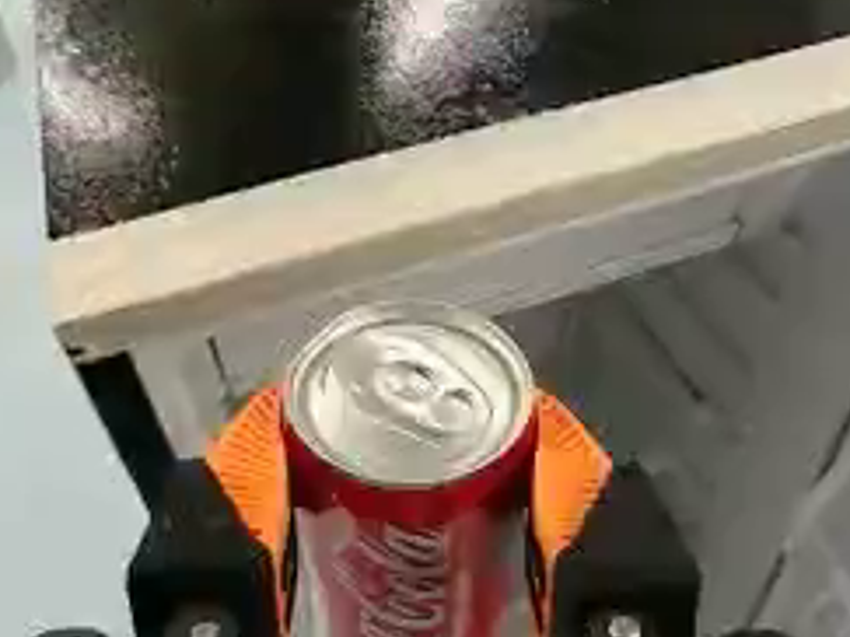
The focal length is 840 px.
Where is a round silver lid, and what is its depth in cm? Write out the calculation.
Location: (407, 393)
Opposite edges: (285, 395), (533, 395)
Size in pixels = 533 − 285 = 248 px
Physical size ≈ 5.4 cm
Distance from the camera = focal length × physical size ÷ size in pixels = 840 × 5.4 ÷ 248 = 18.3 cm
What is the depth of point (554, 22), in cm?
43.5
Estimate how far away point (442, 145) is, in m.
0.359
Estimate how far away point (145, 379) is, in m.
0.338
